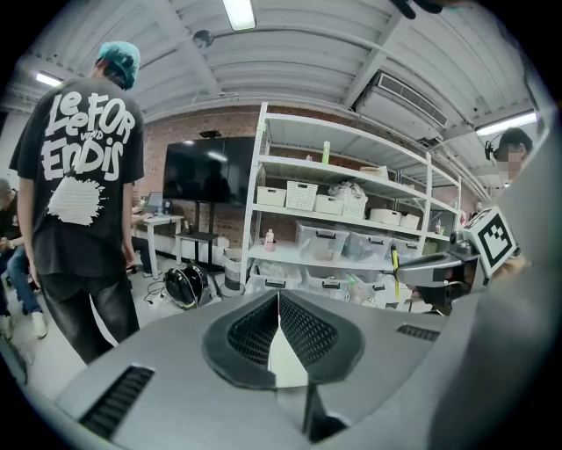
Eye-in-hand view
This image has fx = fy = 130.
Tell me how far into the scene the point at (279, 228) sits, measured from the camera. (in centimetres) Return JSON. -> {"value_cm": 180.0}
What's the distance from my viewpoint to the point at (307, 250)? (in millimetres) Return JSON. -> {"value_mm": 1148}
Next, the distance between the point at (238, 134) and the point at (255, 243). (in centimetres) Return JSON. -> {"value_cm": 155.0}
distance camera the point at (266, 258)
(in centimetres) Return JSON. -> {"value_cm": 114.9}
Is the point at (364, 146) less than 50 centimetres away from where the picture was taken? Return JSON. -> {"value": false}
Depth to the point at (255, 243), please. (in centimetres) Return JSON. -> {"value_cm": 149.0}
